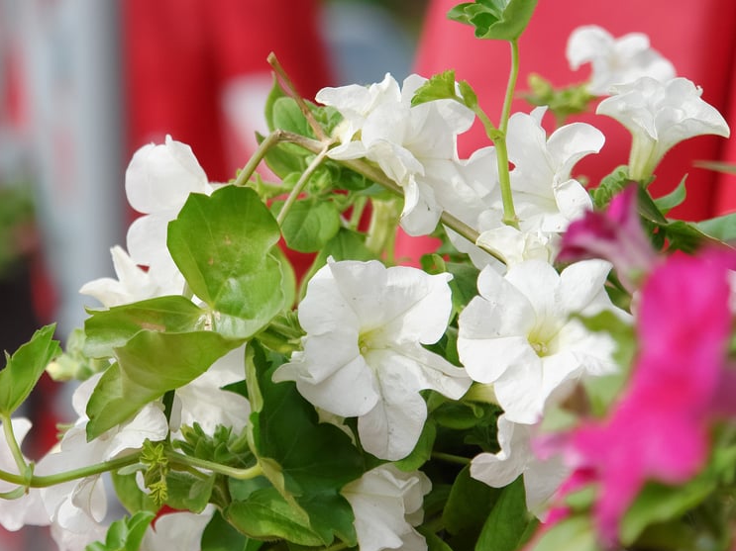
Does the white petunia flower located at 374,350 have a width larger than 0.082 metres? No
Tell me how long the green leaf located at 305,456 is, end to end. Around 0.069 metres, longest side.
What depth would a depth sensor at the camera report for the white petunia flower located at 374,350? Depth: 0.549 metres.
Find the depth of the pink petunia flower located at 612,239. The pink petunia flower located at 612,239 sits about 0.436 metres away.
What's the as-the-crow-flies distance from the white petunia flower located at 374,350 to the pink petunia flower located at 612,239? They're about 0.128 metres apart.
How far is the green leaf located at 305,456 from where the picture was taken? Its depth is about 0.550 metres.
